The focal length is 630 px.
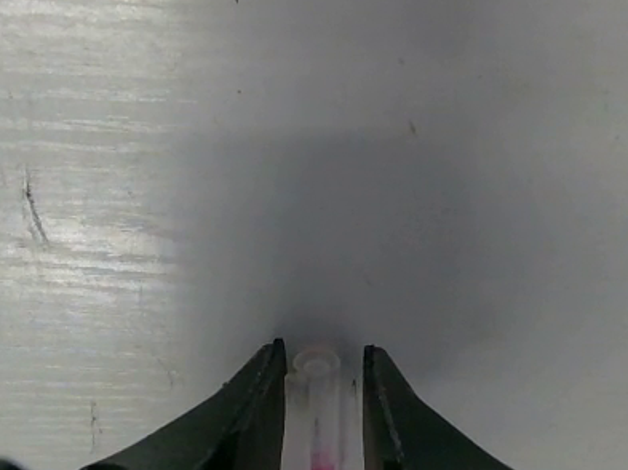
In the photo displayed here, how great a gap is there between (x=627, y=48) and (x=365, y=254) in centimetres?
7.2

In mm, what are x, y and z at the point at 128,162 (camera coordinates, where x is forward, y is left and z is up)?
(132, 38, 15)

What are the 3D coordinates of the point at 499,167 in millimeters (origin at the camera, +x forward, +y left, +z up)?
(140, -42, 15)

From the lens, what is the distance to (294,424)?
157 millimetres

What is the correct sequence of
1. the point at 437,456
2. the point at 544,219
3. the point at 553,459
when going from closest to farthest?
the point at 437,456
the point at 544,219
the point at 553,459

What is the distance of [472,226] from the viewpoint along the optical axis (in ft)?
0.473

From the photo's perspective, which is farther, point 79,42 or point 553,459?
point 553,459

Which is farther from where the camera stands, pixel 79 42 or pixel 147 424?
pixel 147 424

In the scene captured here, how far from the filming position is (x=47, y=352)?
146 millimetres

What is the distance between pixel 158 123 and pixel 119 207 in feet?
0.065

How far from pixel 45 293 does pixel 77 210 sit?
0.021m

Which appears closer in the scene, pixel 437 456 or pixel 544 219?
pixel 437 456

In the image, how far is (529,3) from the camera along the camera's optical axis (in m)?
0.128

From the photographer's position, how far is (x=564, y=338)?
0.517 ft

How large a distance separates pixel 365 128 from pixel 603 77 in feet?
0.174

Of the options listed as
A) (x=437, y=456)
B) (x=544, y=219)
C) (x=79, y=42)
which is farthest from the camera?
(x=544, y=219)

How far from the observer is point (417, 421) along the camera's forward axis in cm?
9.4

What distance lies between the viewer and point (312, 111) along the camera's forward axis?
0.132 m

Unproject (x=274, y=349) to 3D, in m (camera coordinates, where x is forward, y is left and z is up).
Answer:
(0.136, 0.009, -0.025)

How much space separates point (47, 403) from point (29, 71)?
0.077 m

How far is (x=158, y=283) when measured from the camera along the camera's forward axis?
0.467 feet

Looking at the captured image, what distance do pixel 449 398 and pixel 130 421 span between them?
82mm

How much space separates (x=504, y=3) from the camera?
12.8 cm
